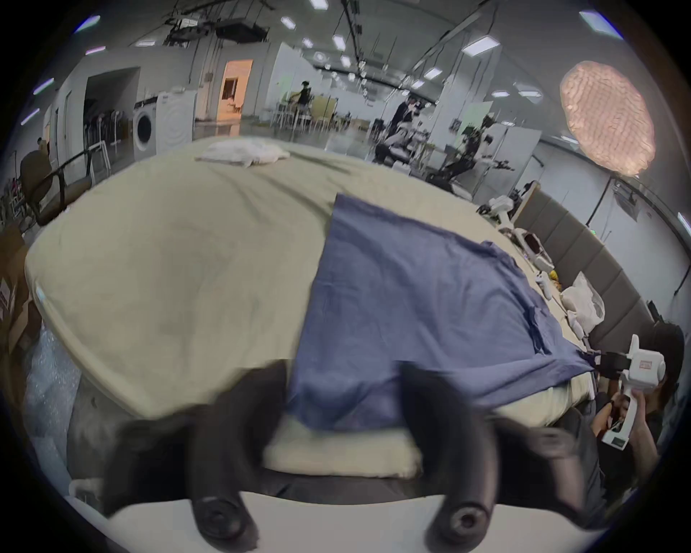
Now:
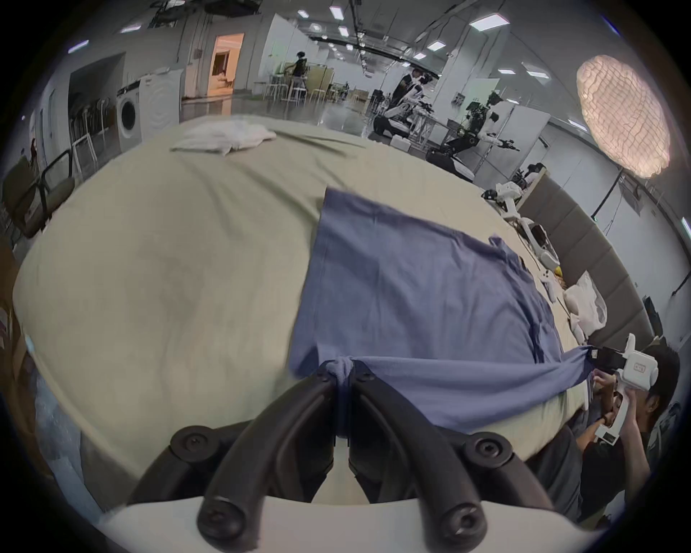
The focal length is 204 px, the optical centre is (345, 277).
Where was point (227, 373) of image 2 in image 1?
[254, 317]
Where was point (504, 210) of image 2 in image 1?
[498, 222]
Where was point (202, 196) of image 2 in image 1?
[231, 194]
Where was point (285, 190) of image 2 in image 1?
[303, 194]
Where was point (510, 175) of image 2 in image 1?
[506, 194]
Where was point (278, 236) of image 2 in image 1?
[299, 225]
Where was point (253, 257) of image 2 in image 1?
[279, 237]
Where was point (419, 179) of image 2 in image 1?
[417, 194]
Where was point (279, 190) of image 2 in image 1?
[298, 194]
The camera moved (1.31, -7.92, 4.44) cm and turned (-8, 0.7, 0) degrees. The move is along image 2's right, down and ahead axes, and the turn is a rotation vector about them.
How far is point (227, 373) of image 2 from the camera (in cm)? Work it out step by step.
Same point in image 1: (254, 317)
Lens distortion: too large to triangulate
Estimated depth ≈ 16.4 cm
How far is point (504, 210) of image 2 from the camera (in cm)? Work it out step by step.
Same point in image 1: (498, 222)
Lens distortion: too large to triangulate
Estimated depth ≈ 77.8 cm
